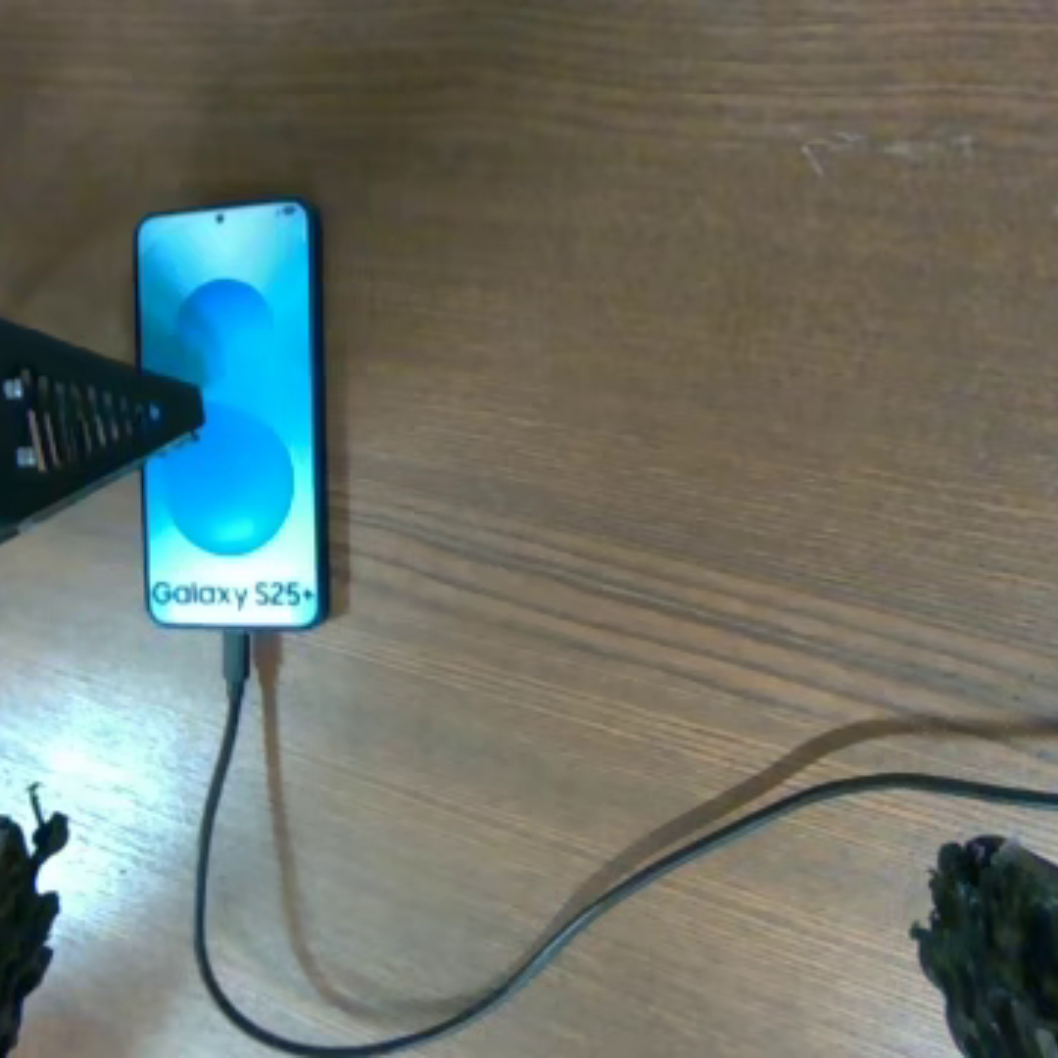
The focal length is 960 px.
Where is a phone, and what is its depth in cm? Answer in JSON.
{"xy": [224, 254], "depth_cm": 35.8}
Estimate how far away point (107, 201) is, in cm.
39.5
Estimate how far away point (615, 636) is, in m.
0.315
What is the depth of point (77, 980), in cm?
41.1
